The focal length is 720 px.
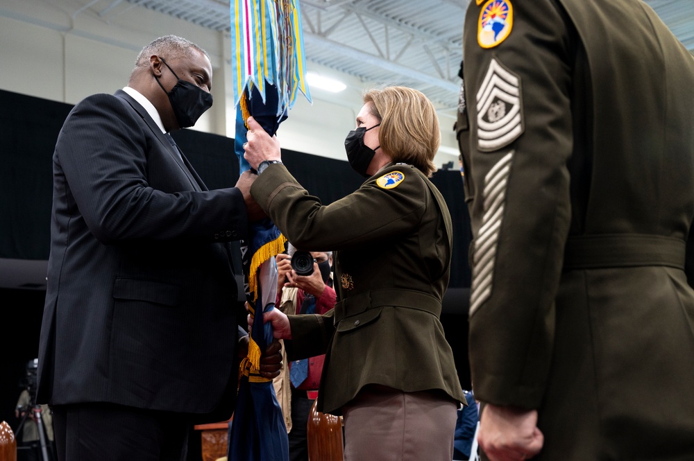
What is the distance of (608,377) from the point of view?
99 centimetres

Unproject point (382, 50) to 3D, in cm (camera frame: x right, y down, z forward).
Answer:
(55, -277, 1111)

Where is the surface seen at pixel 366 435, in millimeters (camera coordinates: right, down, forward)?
(46, 498, 1755)

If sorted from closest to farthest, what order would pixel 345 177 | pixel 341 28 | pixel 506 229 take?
pixel 506 229 → pixel 345 177 → pixel 341 28

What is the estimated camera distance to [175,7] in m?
9.46

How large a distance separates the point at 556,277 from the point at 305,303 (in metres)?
3.34

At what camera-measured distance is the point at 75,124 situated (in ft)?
5.68

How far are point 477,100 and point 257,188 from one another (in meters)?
0.79

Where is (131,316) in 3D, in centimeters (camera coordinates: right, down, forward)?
(-48, 19, 162)

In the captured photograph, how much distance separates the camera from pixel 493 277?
1.01m

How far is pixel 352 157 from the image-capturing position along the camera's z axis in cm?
214

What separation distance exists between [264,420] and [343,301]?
0.37 m

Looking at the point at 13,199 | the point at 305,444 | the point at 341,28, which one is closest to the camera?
the point at 305,444

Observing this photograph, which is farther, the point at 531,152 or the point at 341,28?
the point at 341,28

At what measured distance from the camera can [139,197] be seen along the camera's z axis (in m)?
1.65

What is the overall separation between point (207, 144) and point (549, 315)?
627 cm

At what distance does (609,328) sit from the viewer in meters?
1.01

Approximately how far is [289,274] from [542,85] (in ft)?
7.26

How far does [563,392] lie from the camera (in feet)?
3.32

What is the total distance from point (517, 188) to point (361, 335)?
91 cm

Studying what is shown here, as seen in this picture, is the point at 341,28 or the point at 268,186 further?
the point at 341,28

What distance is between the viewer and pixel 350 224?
173 centimetres
